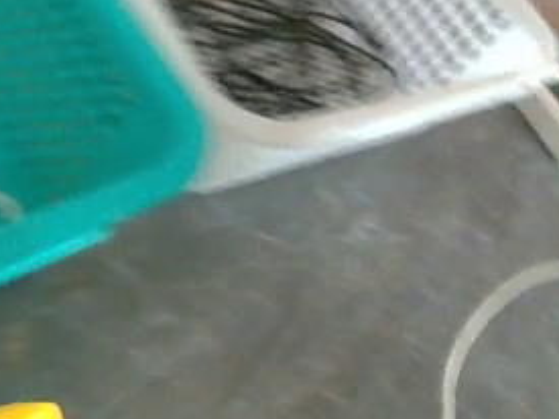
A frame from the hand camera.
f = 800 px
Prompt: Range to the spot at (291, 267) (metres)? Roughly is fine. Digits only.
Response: 0.43

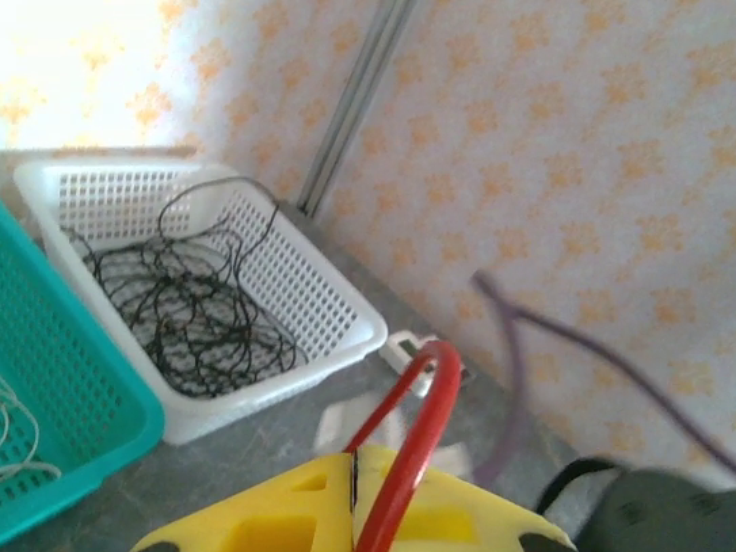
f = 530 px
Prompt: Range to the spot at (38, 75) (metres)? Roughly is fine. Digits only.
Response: 0.51

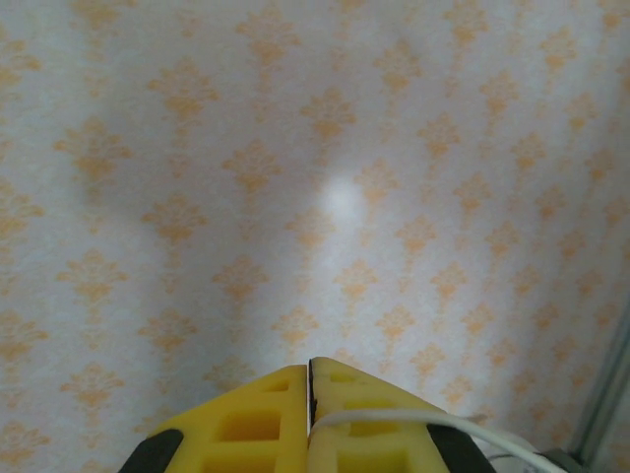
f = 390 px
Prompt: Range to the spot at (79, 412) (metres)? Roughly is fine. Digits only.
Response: 0.41

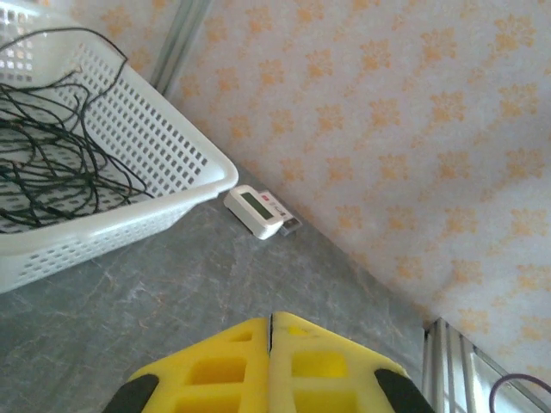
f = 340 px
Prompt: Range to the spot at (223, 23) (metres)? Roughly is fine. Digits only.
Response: 0.64

